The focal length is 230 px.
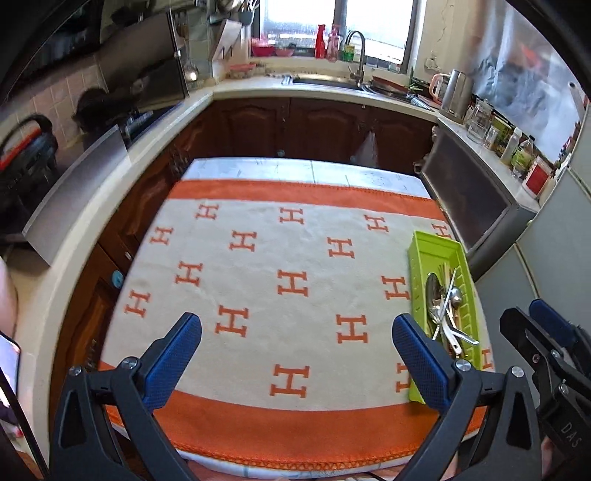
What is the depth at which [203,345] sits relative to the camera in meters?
0.285

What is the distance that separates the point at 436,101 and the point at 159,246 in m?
1.510

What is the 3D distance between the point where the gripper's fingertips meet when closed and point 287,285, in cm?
22.3

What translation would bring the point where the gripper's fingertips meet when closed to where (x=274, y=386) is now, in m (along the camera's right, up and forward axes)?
(-0.026, -0.142, 0.127)

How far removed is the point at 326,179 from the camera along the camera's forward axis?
537 millimetres

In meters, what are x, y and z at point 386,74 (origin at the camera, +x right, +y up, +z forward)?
(0.615, 1.167, 1.076)

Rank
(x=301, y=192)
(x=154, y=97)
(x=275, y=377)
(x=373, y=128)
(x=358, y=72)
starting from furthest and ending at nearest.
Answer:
(x=358, y=72)
(x=373, y=128)
(x=154, y=97)
(x=301, y=192)
(x=275, y=377)

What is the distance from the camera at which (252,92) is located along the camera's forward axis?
80.4cm

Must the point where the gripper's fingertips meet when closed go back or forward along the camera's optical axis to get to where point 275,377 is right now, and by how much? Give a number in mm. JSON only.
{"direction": "forward", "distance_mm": 135}

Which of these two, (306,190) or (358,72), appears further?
(358,72)

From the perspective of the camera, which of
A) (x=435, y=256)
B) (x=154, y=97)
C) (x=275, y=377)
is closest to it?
(x=275, y=377)

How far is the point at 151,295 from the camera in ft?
1.060

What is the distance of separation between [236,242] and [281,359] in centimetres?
21.9

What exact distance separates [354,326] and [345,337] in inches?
0.87

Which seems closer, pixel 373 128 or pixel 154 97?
pixel 154 97

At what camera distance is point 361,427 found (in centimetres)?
22.2

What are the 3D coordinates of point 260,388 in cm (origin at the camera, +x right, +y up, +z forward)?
(-4.4, -17.9, 25.4)

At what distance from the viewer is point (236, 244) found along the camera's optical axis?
396 millimetres

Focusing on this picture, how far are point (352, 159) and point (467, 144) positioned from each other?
0.586 metres

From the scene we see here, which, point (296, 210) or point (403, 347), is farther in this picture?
point (296, 210)

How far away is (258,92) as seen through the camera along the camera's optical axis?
0.806 m

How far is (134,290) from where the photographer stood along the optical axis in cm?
32.4

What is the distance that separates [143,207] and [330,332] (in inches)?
21.41

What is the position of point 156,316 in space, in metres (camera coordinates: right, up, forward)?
(-0.219, -0.104, 0.302)

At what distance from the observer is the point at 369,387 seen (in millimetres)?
258

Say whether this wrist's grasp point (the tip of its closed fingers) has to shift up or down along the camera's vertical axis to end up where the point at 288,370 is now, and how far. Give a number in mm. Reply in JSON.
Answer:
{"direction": "down", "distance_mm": 123}

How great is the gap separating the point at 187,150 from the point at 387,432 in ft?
3.115
